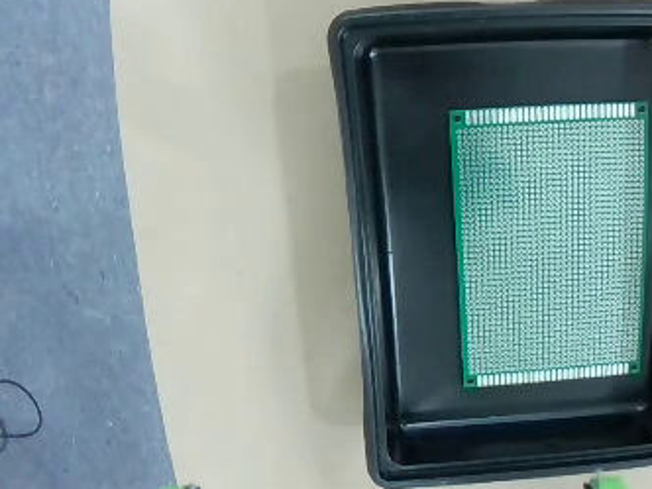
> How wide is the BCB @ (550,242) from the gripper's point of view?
8.1 cm
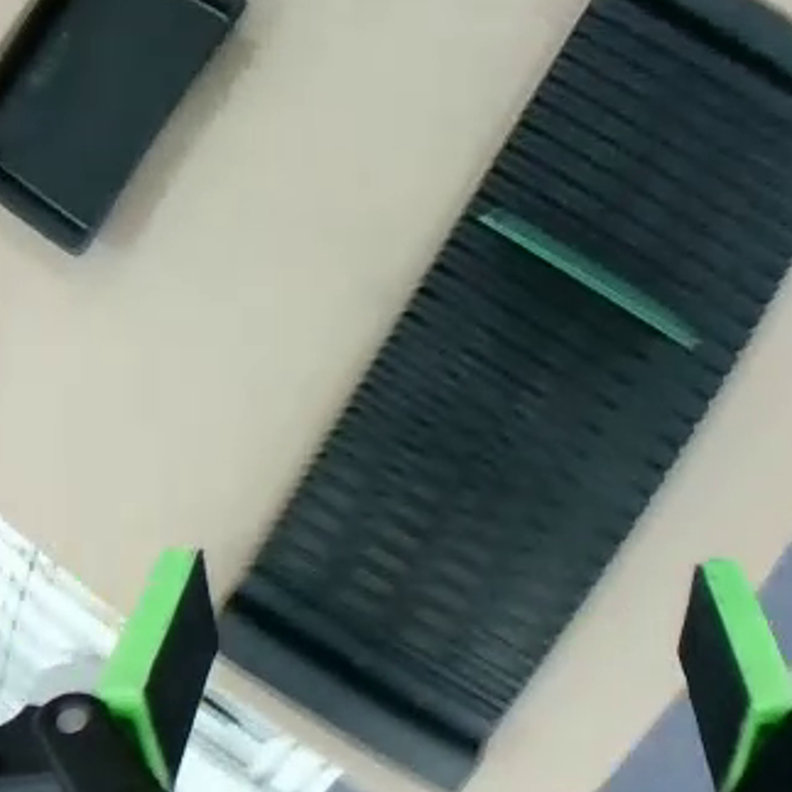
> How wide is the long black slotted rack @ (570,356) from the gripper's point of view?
17.4 cm
